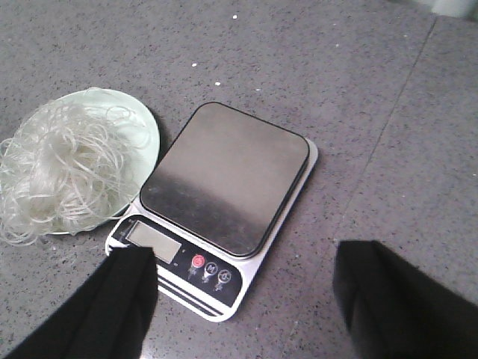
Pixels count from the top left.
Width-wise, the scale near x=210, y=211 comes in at 0.14 m.
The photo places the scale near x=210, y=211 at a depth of 0.35 m.
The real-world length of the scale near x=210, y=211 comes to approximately 0.20 m.
